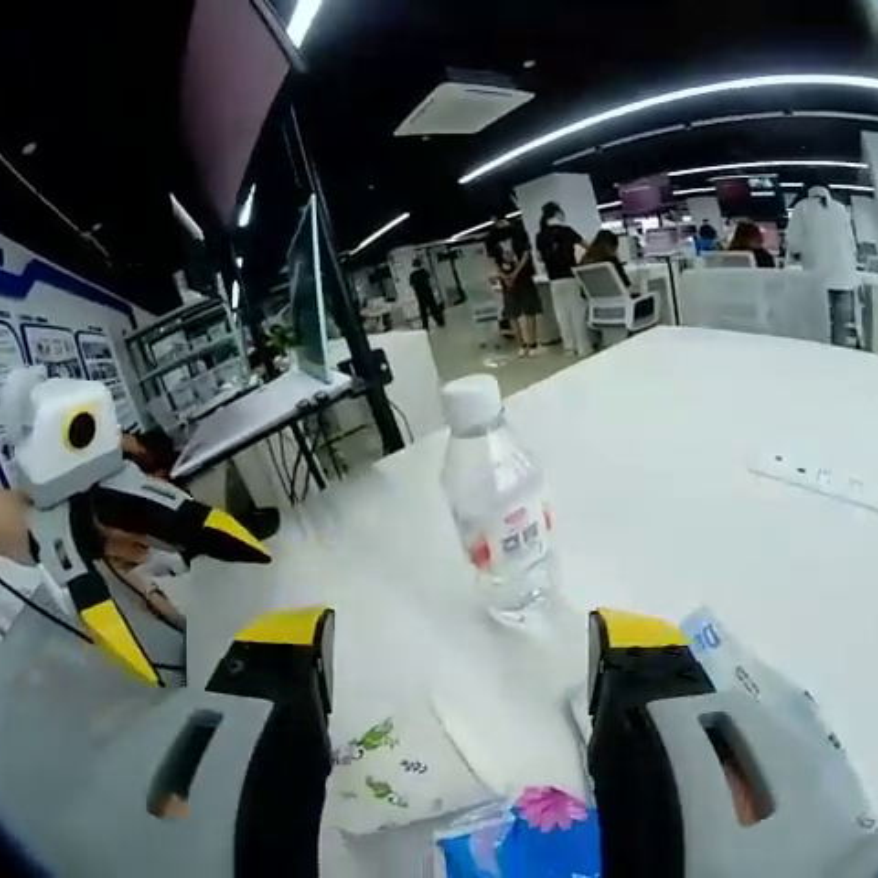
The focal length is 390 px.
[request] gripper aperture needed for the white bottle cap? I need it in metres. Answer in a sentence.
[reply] The true width of the white bottle cap is 0.03 m.
